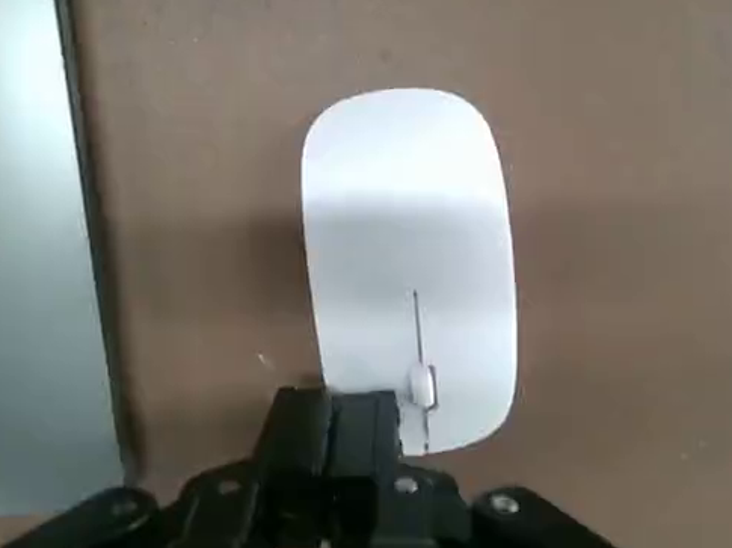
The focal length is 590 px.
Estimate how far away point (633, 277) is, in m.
0.186
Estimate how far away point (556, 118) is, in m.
0.178
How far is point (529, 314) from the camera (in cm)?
18.7
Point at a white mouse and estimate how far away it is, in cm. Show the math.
Pixel: (405, 197)
Edges: (391, 89), (431, 452)
Size in the image = √((431 - 391)² + (452 - 89)²) = 365 px
Physical size ≈ 11.1 cm
Distance = focal length · physical size / size in the image = 590 · 11.1 / 365 = 17.9 cm
